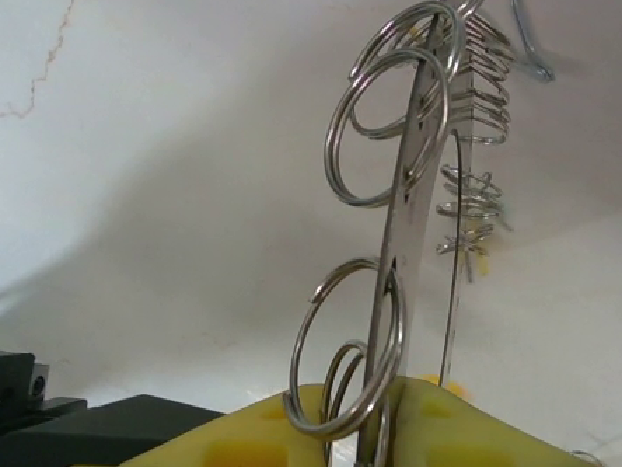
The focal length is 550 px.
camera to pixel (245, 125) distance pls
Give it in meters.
The camera is 0.31 m from pixel (245, 125).
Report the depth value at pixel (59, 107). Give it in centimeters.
Pixel (59, 107) sits about 36 cm away.
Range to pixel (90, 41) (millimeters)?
Looks like 358 mm.
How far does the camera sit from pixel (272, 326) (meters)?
Approximately 0.30 m.
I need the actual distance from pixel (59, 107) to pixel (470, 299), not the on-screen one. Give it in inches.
It's about 11 in.
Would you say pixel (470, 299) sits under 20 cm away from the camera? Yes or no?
no
